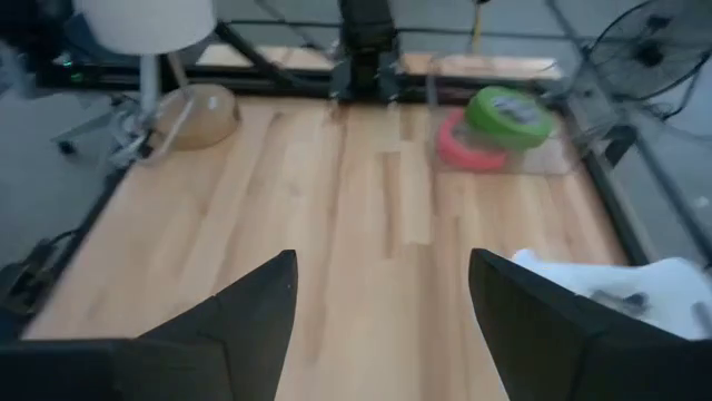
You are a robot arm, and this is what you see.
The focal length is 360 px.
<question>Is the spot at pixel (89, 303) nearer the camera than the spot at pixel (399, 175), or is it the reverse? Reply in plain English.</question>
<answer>Looks like the spot at pixel (89, 303).</answer>
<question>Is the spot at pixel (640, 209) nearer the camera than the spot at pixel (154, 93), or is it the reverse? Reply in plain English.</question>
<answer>Looks like the spot at pixel (154, 93).</answer>
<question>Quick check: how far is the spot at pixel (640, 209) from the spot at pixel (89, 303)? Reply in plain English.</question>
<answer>Close to 197.3 centimetres.</answer>
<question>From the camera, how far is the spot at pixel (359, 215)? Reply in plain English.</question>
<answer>Roughly 51.5 centimetres.</answer>
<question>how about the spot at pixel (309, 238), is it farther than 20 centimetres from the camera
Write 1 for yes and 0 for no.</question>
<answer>1</answer>
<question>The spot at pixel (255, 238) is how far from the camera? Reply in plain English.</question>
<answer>Somewhere near 48.8 centimetres.</answer>
